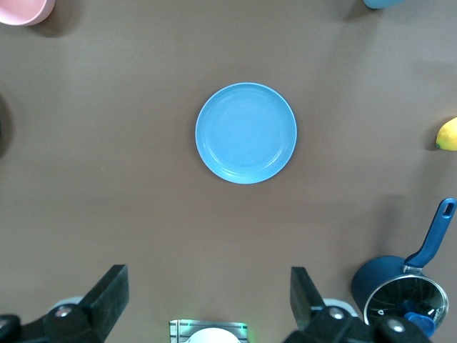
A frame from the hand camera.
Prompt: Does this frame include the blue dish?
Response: yep

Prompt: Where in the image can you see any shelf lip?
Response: not in this picture

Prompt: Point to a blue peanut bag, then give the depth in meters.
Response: blue peanut bag not visible

